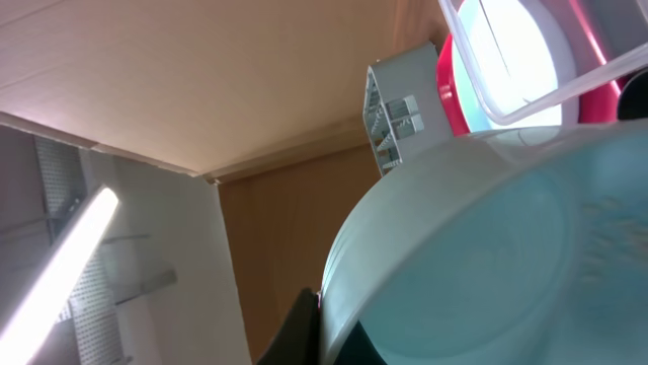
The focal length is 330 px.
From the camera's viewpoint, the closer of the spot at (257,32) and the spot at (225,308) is the spot at (257,32).
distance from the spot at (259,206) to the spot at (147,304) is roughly 79.0 inches
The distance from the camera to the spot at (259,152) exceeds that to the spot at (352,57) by 16.4 inches.
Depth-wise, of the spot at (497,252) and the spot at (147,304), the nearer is the spot at (497,252).
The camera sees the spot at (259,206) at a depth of 47.7 inches.
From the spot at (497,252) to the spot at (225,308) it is 108.4 inches.
